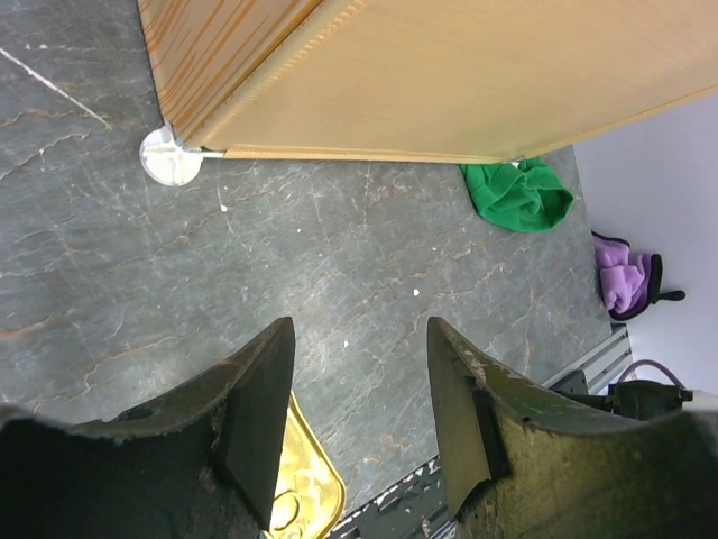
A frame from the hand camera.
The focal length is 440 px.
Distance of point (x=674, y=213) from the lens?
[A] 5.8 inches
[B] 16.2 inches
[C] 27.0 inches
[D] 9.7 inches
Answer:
C
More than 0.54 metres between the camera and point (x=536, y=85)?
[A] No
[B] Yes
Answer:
A
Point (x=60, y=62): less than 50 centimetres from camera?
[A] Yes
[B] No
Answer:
A
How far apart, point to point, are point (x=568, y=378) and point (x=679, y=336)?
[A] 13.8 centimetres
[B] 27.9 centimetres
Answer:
B
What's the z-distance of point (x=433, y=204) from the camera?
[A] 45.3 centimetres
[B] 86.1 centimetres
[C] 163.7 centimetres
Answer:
A
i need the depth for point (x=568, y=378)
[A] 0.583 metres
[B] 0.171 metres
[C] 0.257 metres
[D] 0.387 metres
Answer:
A
